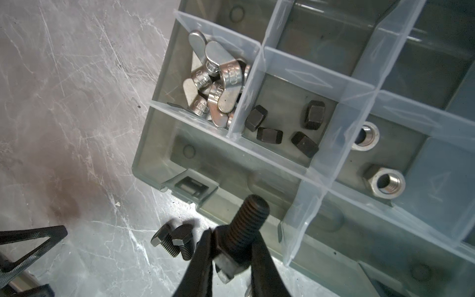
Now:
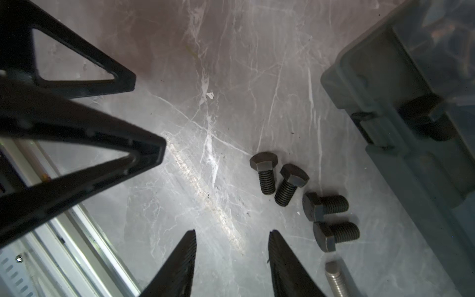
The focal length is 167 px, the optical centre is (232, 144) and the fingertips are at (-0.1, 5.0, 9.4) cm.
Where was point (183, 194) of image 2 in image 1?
[136, 280]
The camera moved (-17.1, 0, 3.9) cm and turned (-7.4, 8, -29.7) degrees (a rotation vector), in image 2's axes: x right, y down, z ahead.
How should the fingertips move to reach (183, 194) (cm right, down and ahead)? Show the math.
Same point in image 1: (136, 280)
Lens distortion: small
Corrected for the turn = (136, 280) rotated by (7.4, -8, 29.7) degrees = (57, 190)
Shift in x = 57 − 183 = -126 px
Pixels from centre = 57 − 232 = -175 px
Depth = (focal length × move right − pixels from centre × move ahead) ÷ shift = (167 × (-17.1) − (-175) × 3.9) ÷ (-126) = (-2855.7 − (-682.5)) ÷ (-126) = -2173.2 ÷ (-126) = 17.2 cm
Right of the camera ≈ -5.0 cm
Down from the camera ≈ 4.9 cm
Offset = (right, down, depth) − fingertips = (-5.0, 4.9, 17.2) − (-0.1, 5.0, 9.4) = (-4.9, -0.1, 7.8) cm
Between the fingers? no
